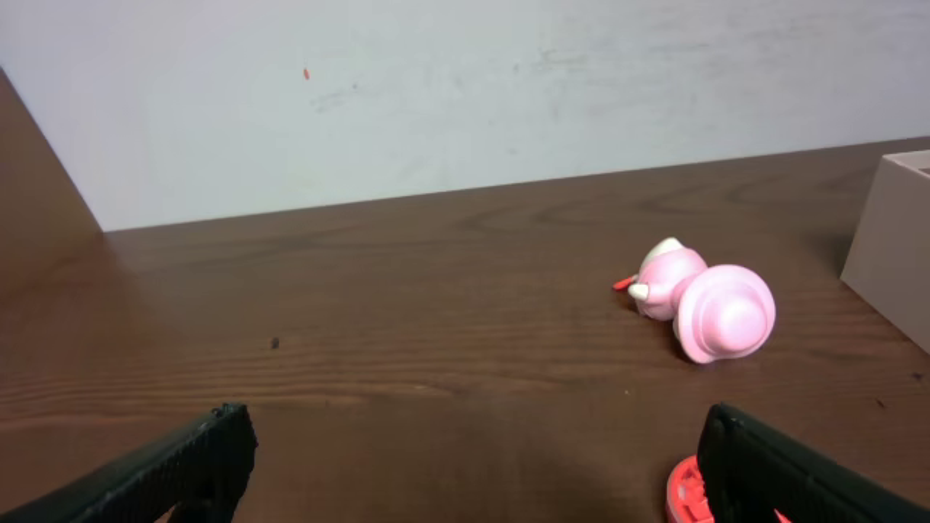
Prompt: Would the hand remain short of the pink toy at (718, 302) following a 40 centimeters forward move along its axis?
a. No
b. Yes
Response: a.

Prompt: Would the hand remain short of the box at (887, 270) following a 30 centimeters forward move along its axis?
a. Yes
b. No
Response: b.

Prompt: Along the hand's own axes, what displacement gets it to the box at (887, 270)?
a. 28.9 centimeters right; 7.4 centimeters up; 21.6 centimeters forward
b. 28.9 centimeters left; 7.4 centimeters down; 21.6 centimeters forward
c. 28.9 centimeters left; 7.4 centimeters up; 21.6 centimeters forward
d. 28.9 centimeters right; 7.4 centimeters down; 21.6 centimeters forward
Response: d.

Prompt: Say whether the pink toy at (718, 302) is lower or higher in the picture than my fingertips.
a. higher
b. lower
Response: a.

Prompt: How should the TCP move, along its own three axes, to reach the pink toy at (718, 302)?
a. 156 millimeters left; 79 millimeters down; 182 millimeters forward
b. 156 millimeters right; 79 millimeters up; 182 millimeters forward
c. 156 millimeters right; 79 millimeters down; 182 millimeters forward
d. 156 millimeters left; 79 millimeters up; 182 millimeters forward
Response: c.

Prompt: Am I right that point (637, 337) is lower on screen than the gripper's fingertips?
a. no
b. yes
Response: a.

